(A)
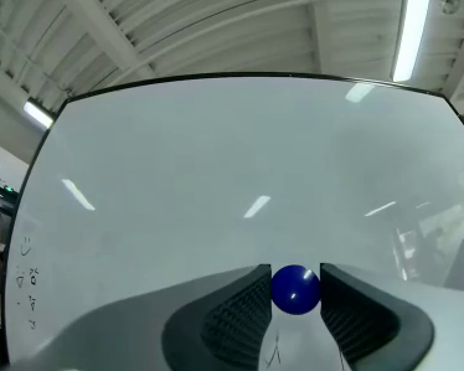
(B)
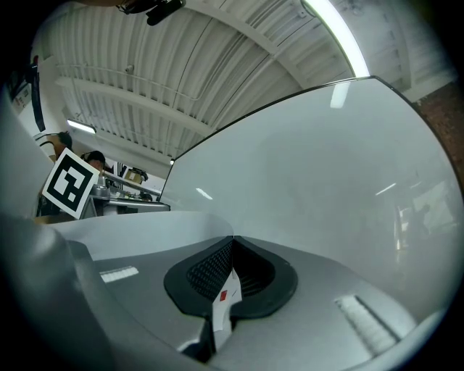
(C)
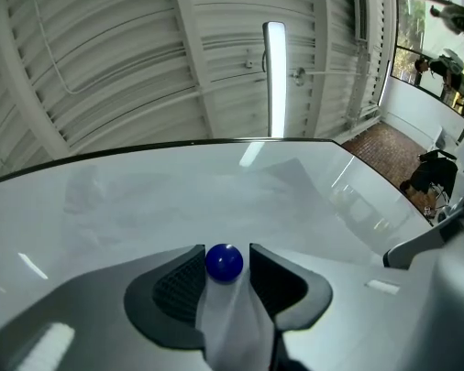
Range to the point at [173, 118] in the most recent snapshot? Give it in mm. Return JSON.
{"value_mm": 1250}
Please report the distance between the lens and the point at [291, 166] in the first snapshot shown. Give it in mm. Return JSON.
{"value_mm": 283}
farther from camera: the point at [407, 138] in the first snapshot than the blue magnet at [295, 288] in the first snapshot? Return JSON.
{"value": true}
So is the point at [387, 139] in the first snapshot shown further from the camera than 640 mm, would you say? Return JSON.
{"value": false}
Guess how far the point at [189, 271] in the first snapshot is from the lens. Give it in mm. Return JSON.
{"value_mm": 243}
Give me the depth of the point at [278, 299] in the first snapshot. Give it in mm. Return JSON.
{"value_mm": 95}
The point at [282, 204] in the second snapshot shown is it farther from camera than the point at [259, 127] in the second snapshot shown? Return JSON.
{"value": false}
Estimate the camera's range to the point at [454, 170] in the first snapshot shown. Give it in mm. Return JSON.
{"value_mm": 214}
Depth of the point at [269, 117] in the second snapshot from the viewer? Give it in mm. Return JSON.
{"value_mm": 335}
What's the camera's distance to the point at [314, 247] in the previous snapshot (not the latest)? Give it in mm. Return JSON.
{"value_mm": 141}
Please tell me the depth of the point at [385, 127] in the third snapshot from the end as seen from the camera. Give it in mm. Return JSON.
{"value_mm": 290}
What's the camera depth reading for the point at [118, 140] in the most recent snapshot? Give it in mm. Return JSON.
{"value_mm": 1110}
